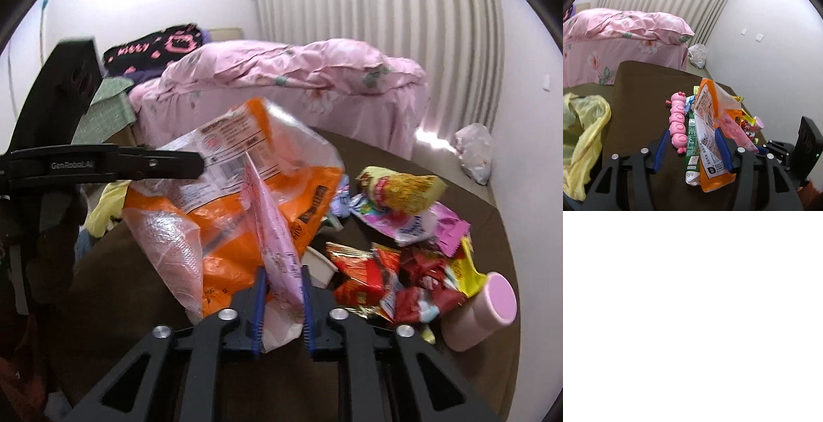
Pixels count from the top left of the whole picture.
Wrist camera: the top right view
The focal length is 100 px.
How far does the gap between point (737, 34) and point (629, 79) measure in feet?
4.77

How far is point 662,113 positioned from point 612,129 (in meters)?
0.11

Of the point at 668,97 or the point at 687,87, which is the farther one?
the point at 687,87

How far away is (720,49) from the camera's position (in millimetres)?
1453

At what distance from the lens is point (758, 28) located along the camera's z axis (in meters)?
0.75

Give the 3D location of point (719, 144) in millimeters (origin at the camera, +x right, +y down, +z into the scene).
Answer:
(25, 39, 94)

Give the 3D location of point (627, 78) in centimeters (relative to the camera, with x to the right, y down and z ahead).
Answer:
(-18.1, -7.6, 24.3)

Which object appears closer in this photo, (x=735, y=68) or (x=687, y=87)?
(x=687, y=87)

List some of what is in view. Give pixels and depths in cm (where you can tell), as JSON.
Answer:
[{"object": "pink caterpillar toy", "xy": [678, 122], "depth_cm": 20.1}, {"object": "green milk carton", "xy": [692, 149], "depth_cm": 15.6}, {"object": "yellow plastic trash bag", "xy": [579, 132]}, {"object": "brown table", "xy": [638, 98], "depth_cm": 21.7}, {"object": "pink bed", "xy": [616, 42], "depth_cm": 30.2}]

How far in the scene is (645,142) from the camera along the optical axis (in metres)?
0.16

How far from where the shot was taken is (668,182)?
0.13 m

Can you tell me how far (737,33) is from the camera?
42.34 inches

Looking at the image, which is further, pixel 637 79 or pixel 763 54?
pixel 763 54

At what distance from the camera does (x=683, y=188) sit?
0.13 metres

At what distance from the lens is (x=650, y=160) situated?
0.07m

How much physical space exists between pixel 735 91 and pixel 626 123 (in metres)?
1.15

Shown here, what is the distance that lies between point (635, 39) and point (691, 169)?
0.48 m

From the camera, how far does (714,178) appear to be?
0.10 m
